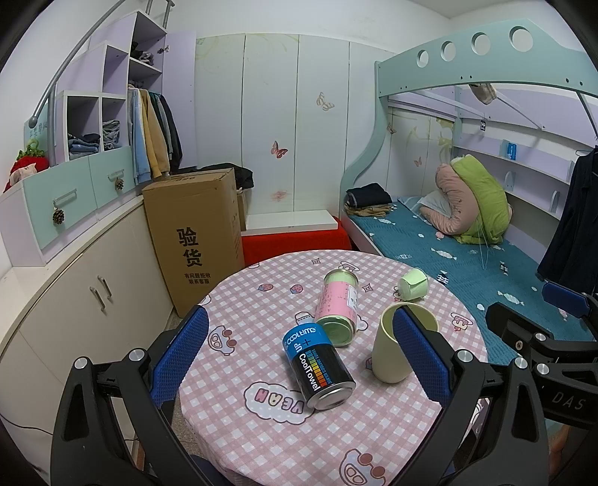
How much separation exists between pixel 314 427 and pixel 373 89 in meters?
2.02

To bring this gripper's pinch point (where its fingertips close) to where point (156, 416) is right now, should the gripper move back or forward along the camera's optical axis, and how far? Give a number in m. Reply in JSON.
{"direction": "back", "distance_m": 0.089}

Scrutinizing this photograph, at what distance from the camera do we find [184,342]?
0.274 ft

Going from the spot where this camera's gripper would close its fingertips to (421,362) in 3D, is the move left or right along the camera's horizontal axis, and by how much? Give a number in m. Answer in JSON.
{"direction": "right", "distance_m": 0.049}

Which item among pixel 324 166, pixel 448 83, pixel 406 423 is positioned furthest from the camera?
pixel 324 166

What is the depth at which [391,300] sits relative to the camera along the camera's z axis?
447 millimetres

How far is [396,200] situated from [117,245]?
2093mm

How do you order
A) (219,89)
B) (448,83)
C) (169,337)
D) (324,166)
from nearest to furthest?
(169,337) < (448,83) < (219,89) < (324,166)

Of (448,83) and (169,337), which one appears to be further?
(448,83)

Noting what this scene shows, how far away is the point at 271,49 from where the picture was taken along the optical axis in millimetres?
1258

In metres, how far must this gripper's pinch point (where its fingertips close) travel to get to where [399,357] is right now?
0.19

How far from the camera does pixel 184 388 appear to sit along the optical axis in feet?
0.86

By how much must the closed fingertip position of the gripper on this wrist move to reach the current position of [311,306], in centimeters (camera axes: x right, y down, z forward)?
(2.4, 8.9, 31.3)

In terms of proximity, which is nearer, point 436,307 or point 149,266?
point 436,307

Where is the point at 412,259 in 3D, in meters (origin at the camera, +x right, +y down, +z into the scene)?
(0.609, 0.085, 1.133)

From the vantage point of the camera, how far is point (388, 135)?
167.5cm

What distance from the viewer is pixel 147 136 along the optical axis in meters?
0.97

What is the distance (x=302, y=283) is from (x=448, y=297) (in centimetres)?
34.2

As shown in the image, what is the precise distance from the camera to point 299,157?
66.79 inches

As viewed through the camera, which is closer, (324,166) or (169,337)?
(169,337)

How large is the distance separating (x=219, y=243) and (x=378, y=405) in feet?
3.41

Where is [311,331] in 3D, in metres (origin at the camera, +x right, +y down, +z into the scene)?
(0.017, 0.121, 0.302)

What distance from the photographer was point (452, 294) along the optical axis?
0.44 meters

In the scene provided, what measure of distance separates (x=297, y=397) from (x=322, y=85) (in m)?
1.84

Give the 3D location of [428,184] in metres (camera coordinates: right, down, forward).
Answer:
(1.238, -0.560, 1.916)

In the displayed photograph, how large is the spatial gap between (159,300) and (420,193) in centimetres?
225.7

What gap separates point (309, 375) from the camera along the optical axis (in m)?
0.24
